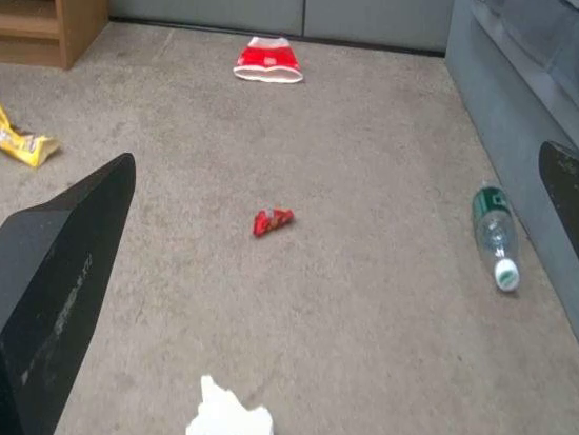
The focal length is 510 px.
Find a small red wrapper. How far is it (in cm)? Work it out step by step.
Pixel: (268, 219)
Opposite edges: (252, 227), (289, 209)
Apparent size = √((289 − 252)² + (227 − 209)²) = 41 px
True size ≈ 6.2 cm
Distance from the camera = focal length × true size ÷ apparent size = 510 × 6.2 ÷ 41 = 77.1 cm
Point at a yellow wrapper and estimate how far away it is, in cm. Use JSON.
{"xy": [30, 149], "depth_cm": 84.9}
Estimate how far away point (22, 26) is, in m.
1.106
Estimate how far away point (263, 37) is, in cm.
137.6
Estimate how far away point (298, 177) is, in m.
0.875
